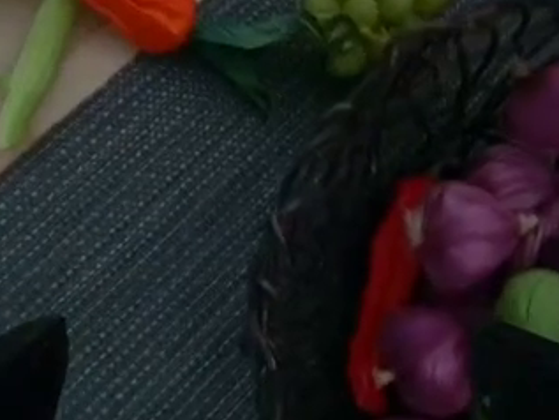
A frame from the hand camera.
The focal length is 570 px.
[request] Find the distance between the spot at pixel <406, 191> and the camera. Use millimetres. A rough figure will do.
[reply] 309
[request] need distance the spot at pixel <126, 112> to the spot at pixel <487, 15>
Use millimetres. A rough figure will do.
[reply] 182
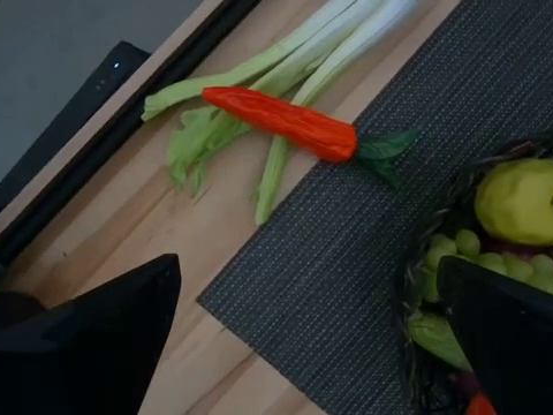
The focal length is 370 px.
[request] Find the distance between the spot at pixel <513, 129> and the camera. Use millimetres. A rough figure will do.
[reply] 385
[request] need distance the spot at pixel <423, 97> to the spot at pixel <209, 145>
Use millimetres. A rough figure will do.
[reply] 224
